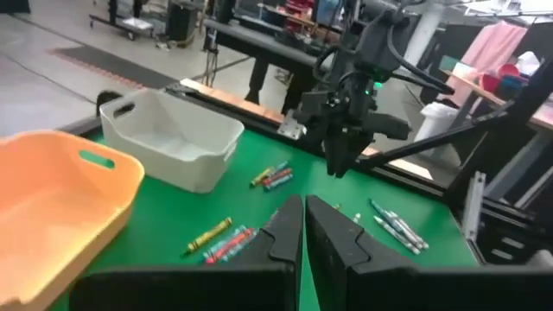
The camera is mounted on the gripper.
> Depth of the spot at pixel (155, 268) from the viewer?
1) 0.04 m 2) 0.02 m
1
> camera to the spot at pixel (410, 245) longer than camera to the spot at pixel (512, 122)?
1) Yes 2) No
2
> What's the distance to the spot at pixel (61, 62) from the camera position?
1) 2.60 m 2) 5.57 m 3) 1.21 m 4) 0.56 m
1
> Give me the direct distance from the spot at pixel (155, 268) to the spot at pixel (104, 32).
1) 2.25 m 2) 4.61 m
2
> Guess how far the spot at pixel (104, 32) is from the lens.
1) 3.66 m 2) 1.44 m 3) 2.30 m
1
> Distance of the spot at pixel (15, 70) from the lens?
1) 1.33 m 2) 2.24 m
2
